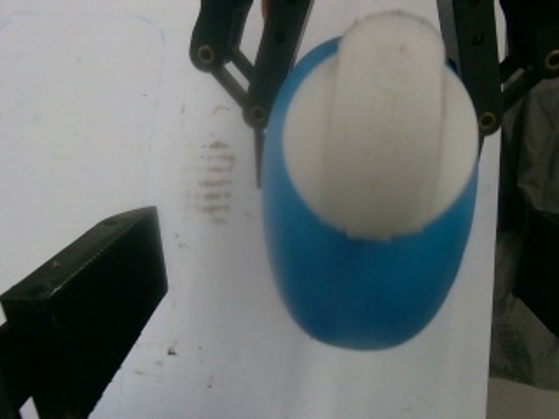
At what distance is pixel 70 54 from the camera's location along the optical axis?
366mm

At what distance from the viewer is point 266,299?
31.9 cm

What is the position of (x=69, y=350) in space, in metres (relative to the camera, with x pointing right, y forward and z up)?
(-0.035, 0.065, -0.024)

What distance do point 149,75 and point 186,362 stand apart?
256mm

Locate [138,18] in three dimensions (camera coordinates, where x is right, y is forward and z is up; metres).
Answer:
(-0.131, 0.361, 0.179)

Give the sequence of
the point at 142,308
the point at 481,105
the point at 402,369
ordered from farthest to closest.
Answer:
the point at 402,369, the point at 481,105, the point at 142,308

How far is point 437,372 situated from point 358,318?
0.250 metres

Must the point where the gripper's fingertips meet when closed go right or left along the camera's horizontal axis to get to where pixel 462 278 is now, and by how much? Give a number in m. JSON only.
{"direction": "right", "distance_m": 0.133}

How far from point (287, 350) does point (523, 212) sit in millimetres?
310

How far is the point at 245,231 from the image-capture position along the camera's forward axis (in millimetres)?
327

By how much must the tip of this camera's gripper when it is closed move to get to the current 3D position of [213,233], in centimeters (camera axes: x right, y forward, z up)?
(-7.2, 21.7, -1.3)

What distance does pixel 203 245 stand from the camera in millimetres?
330

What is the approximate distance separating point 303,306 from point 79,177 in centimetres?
31.8

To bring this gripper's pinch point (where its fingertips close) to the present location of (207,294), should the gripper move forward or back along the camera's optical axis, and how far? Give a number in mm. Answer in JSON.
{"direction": "forward", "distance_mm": 212}

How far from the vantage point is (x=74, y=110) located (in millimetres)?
360

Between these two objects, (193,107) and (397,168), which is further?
(193,107)

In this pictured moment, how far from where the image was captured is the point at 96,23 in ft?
1.200

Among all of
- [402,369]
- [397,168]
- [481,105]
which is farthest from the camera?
[402,369]

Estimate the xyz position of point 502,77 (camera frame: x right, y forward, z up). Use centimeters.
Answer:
(6.7, 11.0, 4.0)

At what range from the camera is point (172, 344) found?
0.324 metres

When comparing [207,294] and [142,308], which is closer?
[142,308]

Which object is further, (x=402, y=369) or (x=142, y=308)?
(x=402, y=369)

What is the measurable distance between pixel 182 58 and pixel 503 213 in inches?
14.80

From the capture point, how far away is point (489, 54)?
102 mm

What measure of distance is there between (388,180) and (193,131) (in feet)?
0.985

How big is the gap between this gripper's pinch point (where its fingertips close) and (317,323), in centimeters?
2.6

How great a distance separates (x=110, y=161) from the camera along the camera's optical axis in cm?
35.0
